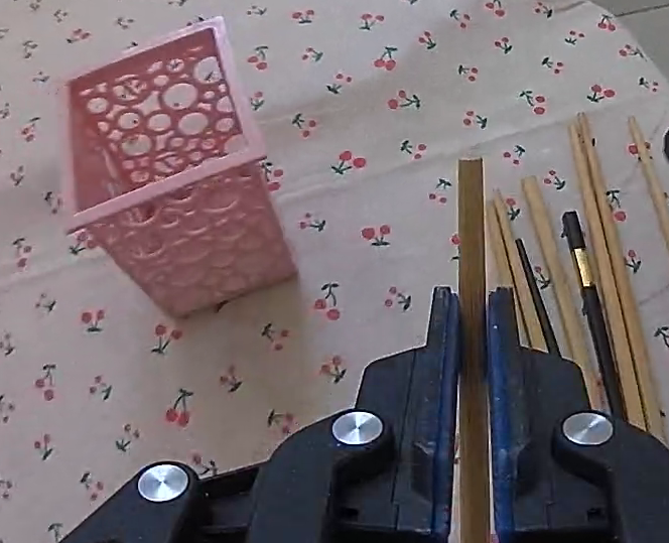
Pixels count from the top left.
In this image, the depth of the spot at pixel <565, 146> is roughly 30.9 cm.
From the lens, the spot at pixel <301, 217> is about 31.0 cm away.
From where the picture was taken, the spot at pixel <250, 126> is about 21.1 cm away.
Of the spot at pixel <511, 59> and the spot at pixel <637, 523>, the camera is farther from the spot at pixel <511, 59>.
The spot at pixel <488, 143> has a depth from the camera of 31.5 cm.
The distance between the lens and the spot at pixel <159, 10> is 37.5 cm.
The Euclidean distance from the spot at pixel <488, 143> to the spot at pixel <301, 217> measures 10.5 cm.
